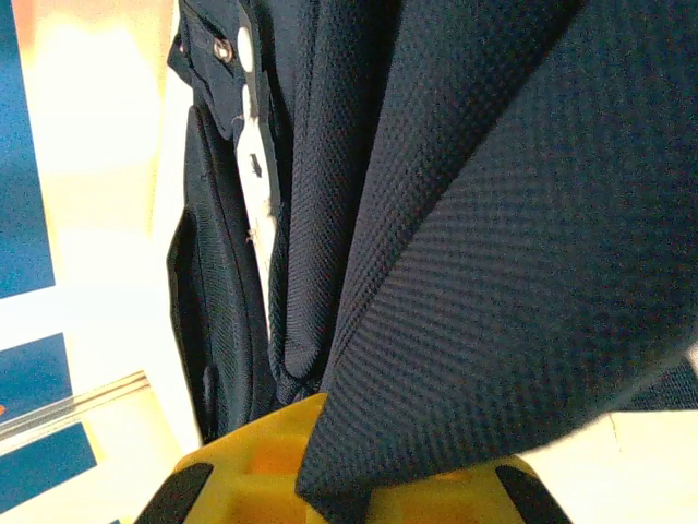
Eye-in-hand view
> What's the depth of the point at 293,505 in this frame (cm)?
approx. 5.9 centimeters
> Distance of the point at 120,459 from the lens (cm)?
approx. 84.4 centimeters
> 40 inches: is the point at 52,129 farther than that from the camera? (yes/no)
no
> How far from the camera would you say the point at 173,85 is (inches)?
approx. 17.6 inches
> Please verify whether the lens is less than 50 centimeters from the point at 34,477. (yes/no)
no
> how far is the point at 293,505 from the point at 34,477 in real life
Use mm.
approx. 983 millimeters
